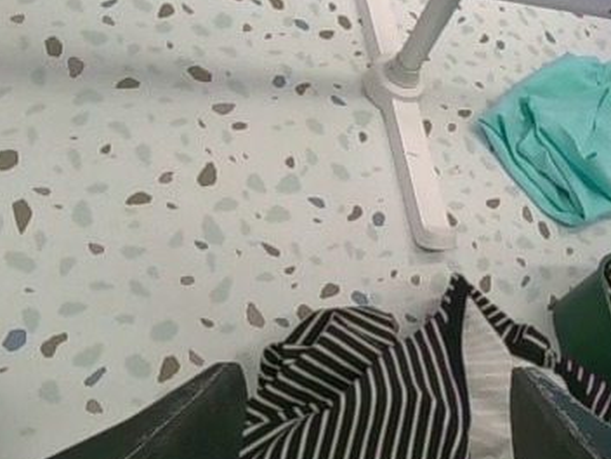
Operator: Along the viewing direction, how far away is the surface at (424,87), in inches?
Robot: The depth is 25.9 inches.
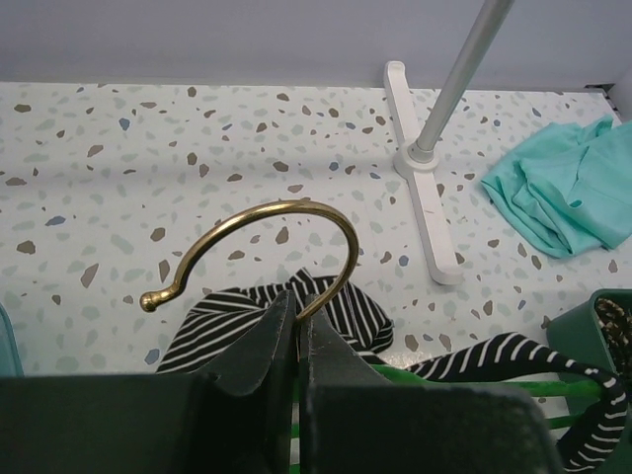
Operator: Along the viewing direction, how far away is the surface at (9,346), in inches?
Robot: The depth is 11.2 inches.
